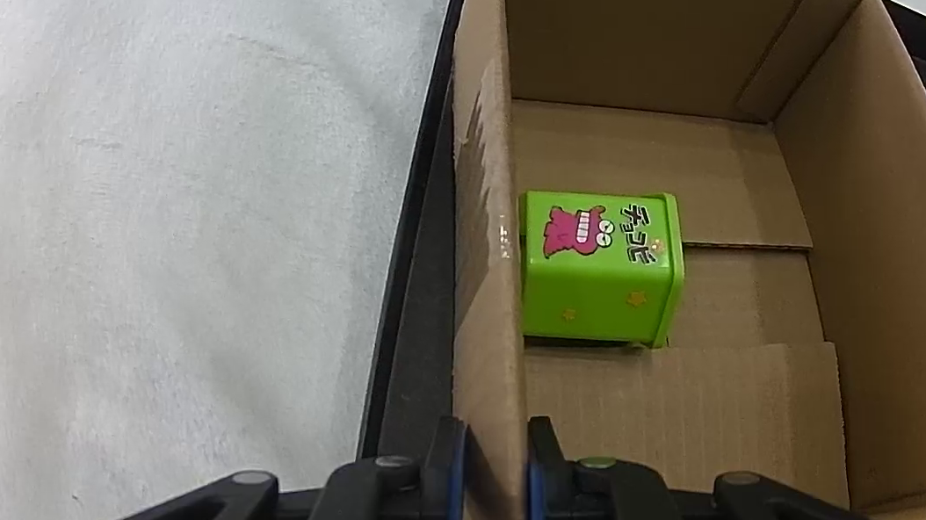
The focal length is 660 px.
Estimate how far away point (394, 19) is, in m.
0.270
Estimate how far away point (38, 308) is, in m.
0.194
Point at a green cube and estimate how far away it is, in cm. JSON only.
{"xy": [596, 267], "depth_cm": 17.7}
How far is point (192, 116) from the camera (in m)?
0.234
